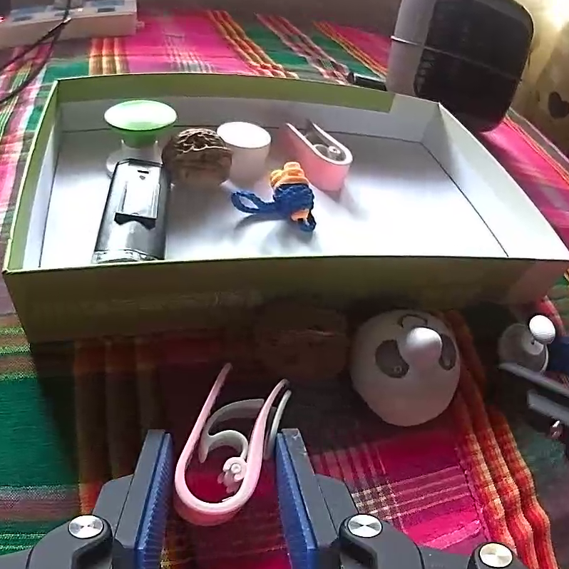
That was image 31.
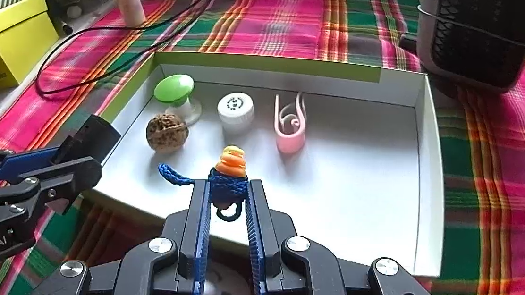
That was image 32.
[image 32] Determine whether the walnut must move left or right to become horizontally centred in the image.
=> right
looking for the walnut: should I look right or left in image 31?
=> left
